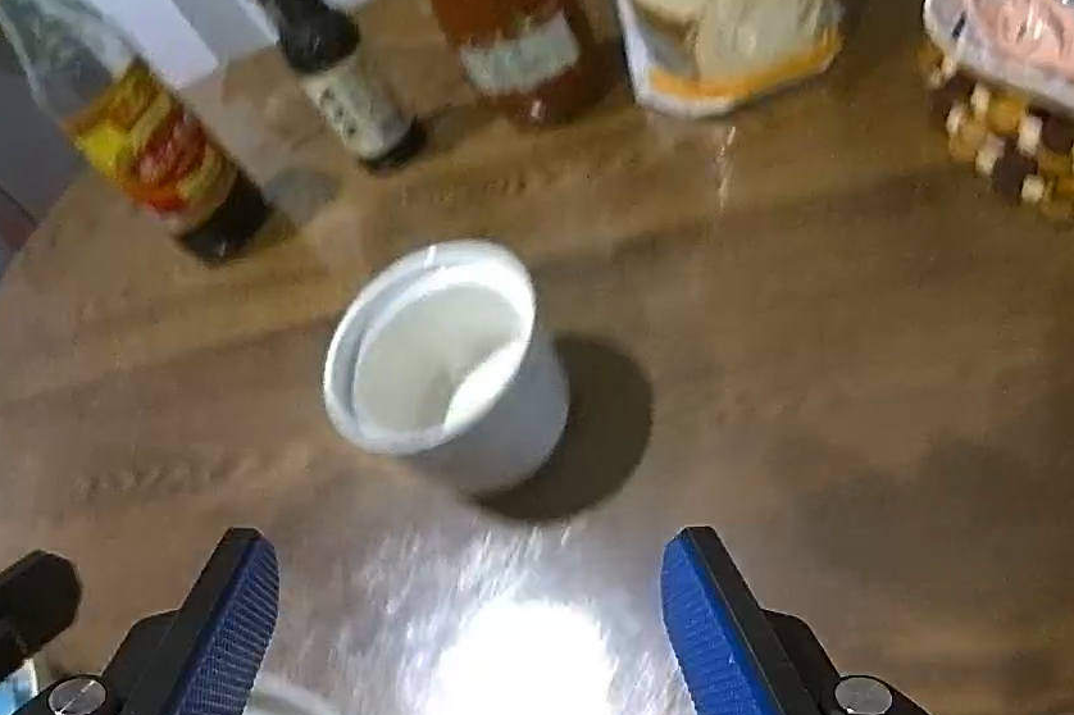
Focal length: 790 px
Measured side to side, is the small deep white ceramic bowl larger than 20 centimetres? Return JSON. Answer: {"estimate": false}
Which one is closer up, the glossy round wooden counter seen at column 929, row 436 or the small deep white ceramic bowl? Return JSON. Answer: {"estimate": "glossy round wooden counter"}
